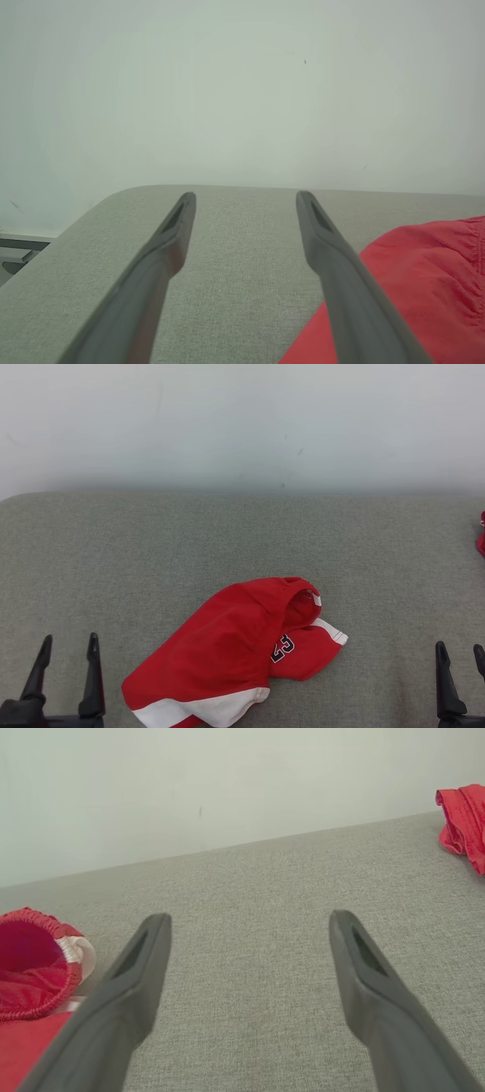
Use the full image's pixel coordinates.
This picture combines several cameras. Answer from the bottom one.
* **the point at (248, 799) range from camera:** 60.0 cm
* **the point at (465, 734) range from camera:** 52.4 cm
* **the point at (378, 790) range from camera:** 57.4 cm
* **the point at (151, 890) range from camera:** 40.1 cm
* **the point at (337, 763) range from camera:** 56.1 cm
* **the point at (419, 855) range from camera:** 34.9 cm
